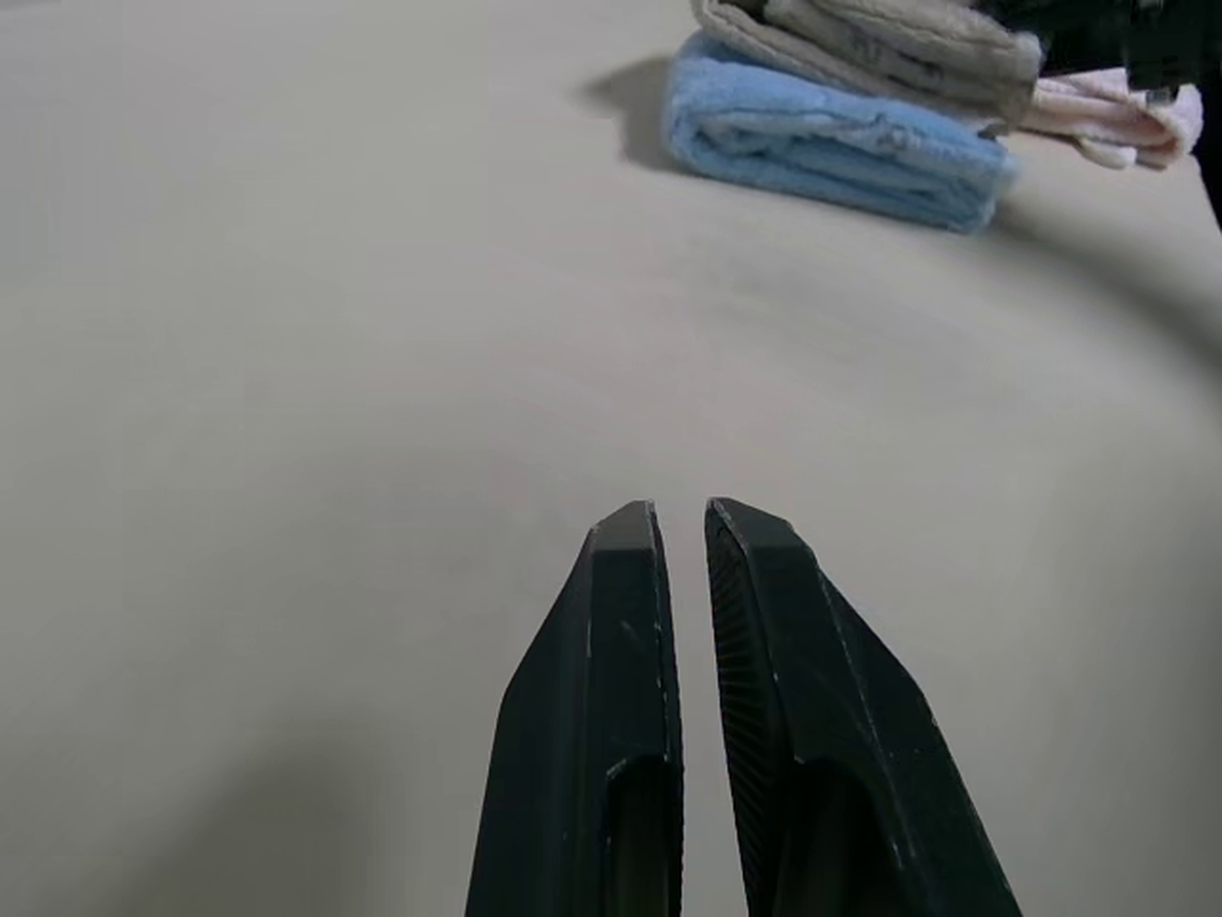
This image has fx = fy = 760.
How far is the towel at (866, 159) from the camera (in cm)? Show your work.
Actual span ≈ 15.8 cm
Endpoints: (669, 93), (995, 203)
Span in pixels = √((995 - 669)² + (203 - 93)²) = 344 px
Depth = focal length · actual span / span in pixels = 760 · 15.8 / 344 = 34.9 cm
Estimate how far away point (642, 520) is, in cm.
8.9
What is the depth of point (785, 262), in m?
0.306
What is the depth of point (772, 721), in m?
0.063
